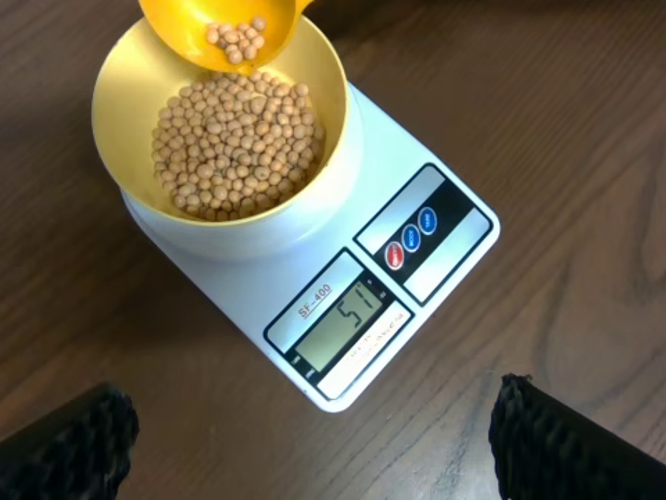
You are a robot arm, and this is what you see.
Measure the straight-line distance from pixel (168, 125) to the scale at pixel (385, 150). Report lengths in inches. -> 4.9 inches.
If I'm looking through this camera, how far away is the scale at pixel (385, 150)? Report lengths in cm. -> 27.2 centimeters.
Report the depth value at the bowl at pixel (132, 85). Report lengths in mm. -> 223 millimeters.
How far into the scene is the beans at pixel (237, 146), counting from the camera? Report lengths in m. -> 0.245 meters.
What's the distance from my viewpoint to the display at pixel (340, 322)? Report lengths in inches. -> 9.8 inches.
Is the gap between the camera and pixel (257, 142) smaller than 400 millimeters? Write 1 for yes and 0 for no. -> 1
